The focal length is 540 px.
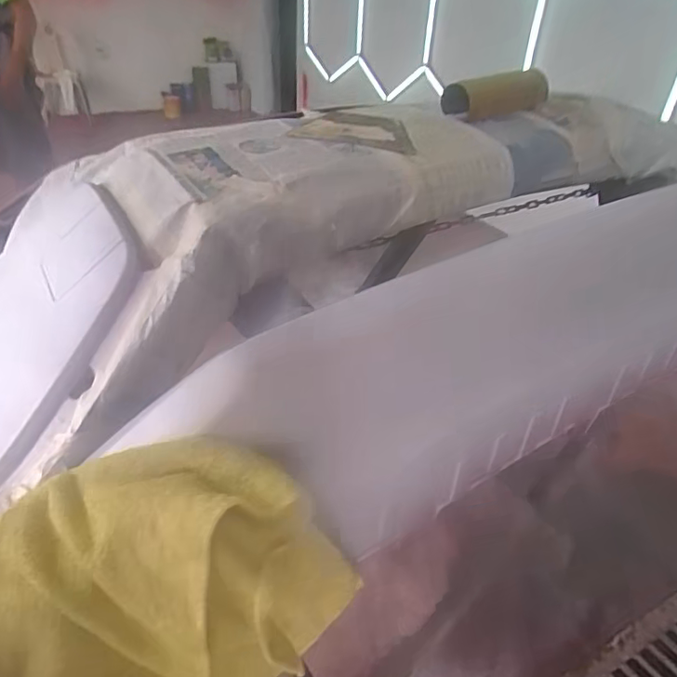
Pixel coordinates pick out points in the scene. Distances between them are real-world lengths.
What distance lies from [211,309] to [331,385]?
0.139m

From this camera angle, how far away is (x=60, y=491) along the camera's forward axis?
11.82 inches

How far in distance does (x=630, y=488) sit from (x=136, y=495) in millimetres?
1764

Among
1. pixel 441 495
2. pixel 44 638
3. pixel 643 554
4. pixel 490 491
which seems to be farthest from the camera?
pixel 643 554

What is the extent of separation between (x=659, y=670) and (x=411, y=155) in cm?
133.6

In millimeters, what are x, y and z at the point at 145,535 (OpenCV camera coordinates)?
(-96, 98, 271)

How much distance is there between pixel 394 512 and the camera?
1.515ft

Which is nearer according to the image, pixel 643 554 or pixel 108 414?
pixel 108 414

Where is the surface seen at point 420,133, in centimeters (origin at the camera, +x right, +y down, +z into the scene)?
(9.2, -22.9, 60.8)

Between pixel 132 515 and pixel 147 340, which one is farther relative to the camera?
pixel 147 340

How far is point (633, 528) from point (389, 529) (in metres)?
1.399

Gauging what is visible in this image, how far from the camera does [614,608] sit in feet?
4.293

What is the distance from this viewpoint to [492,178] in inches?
24.46

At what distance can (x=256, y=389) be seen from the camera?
324 millimetres

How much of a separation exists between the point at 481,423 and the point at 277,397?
22.2 cm

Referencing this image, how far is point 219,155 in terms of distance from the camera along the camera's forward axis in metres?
0.535

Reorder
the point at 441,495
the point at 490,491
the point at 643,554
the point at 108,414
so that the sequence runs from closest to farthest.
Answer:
1. the point at 108,414
2. the point at 441,495
3. the point at 490,491
4. the point at 643,554

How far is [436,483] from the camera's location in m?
0.479

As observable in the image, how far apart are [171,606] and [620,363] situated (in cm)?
51.3

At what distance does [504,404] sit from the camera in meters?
0.487

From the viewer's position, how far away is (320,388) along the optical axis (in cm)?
34.7

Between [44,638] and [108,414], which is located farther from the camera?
[108,414]

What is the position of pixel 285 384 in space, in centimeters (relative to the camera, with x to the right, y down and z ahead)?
(-3.2, 2.8, 33.4)
